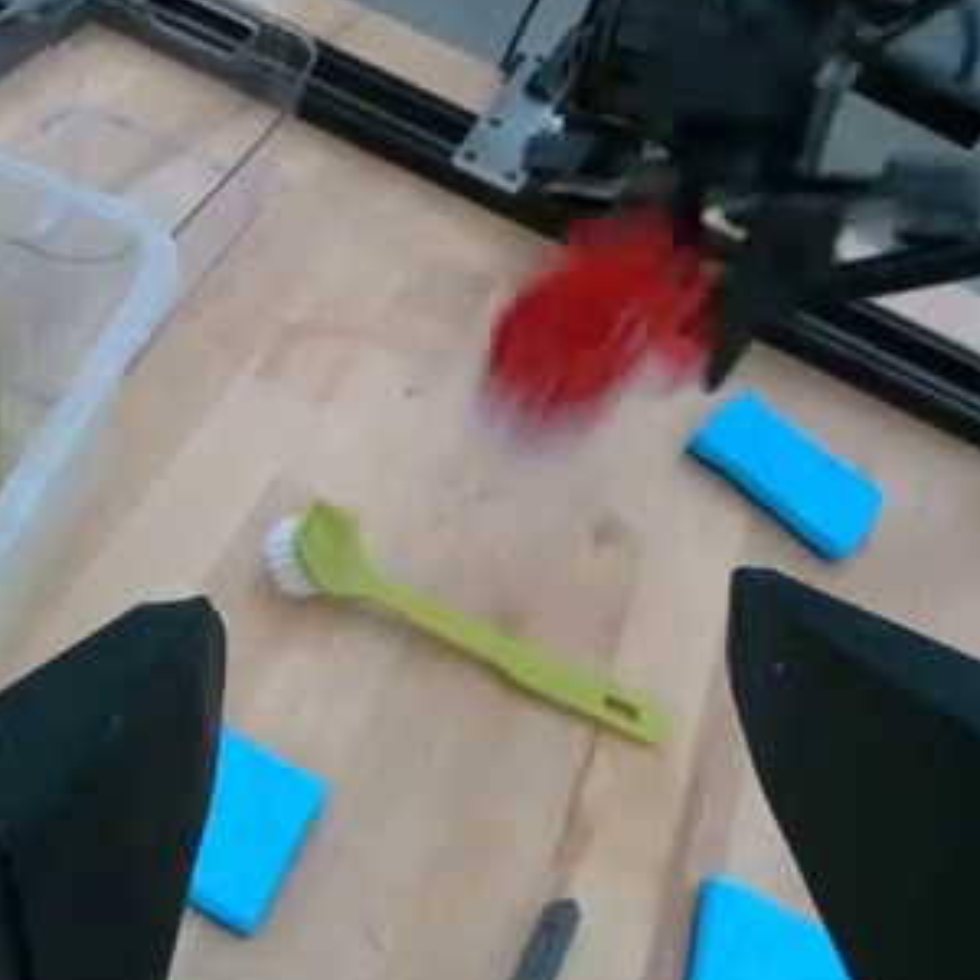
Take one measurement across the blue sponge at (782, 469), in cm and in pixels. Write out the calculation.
Physical size: about 10.3 cm
Edge pixels: (713, 415), (863, 532)
Apparent size = sqrt((863 - 713)^2 + (532 - 415)^2) = 190 px
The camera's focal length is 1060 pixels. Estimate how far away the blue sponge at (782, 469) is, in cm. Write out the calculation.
Depth = focal length * physical size / apparent size = 1060 * 10.3 / 190 = 57.5 cm
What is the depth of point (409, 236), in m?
0.685
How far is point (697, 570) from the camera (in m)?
0.560
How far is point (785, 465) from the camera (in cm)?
60.7
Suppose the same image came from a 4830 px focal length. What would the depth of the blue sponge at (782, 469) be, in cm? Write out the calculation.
Depth = focal length * physical size / apparent size = 4830 * 10.3 / 190 = 261.8 cm
